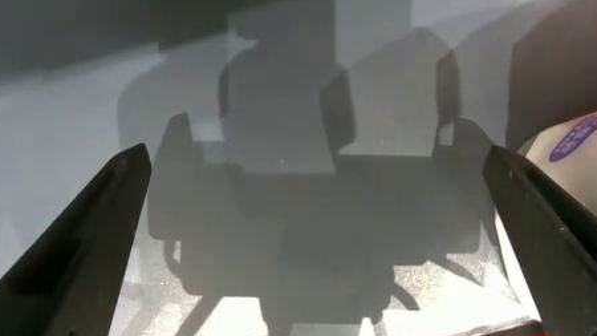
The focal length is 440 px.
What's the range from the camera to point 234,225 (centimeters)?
16 cm
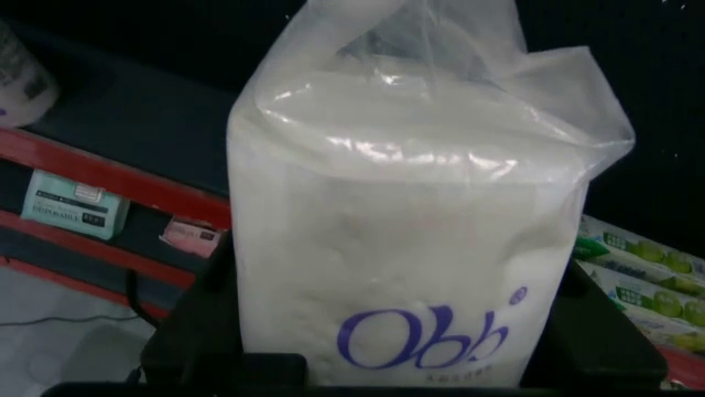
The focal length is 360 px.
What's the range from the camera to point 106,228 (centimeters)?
73 cm
